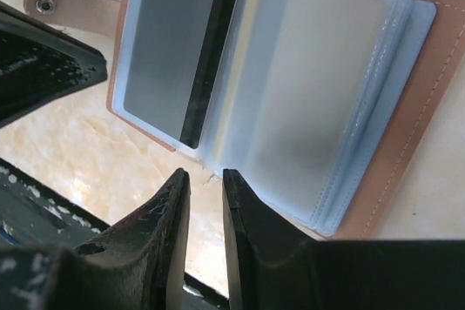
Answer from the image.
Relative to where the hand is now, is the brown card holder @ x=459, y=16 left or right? right
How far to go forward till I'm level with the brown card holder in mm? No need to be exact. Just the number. 21
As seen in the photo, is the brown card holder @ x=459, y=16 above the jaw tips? yes
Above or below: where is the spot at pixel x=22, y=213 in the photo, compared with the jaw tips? below
